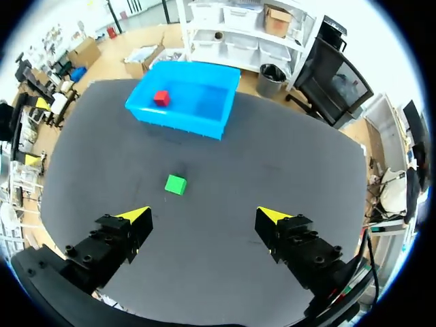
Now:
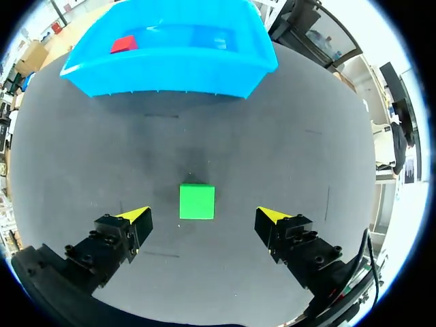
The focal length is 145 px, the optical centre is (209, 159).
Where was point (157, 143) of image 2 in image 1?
[167, 155]
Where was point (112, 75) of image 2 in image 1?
[152, 116]
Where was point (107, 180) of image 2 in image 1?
[138, 166]
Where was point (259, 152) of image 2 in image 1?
[219, 171]
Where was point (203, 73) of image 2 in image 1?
[193, 124]
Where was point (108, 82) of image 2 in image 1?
[149, 117]
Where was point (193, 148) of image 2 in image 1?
[184, 161]
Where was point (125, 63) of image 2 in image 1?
[158, 113]
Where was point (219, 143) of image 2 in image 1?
[197, 161]
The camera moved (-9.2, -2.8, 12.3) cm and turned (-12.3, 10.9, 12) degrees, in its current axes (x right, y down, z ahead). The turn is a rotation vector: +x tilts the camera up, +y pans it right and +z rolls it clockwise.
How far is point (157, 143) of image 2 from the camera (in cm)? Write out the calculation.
Same point in image 1: (167, 155)
Lens distortion: small
Corrected for the turn = (167, 155) rotated by (12.3, -10.9, -12) degrees = (130, 135)
Disparity in x = 130 − 157 = -27 px
Pixels from centre = 130 − 209 = -79 px
Depth = (focal length × move right − pixels from centre × move ahead) / disparity = (145 × (-9.2) − (-79) × 12.3) / (-27) = (-1334 − (-971.7)) / (-27) = -362.3 / (-27) = 13.4 cm
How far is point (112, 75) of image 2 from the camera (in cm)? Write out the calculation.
Same point in image 1: (152, 116)
Lens distortion: too large to triangulate
Estimated depth ≈ 10.3 cm
